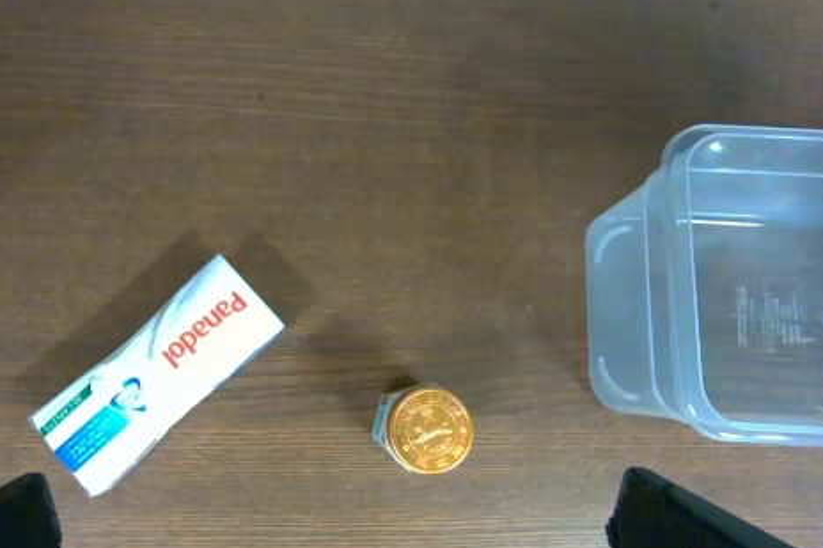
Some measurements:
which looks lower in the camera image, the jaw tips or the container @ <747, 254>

The jaw tips

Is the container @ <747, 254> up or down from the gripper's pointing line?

Down

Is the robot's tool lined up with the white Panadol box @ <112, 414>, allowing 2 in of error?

No

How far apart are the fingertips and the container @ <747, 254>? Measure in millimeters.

351 mm

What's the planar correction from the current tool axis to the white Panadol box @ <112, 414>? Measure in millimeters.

108 mm to the left / 96 mm down

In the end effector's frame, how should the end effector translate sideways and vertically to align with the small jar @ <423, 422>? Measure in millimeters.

38 mm to the right / 93 mm down

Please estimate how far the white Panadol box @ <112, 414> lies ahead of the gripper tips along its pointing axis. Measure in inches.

5.9 in

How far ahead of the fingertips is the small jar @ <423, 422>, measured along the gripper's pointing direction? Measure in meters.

0.140 m

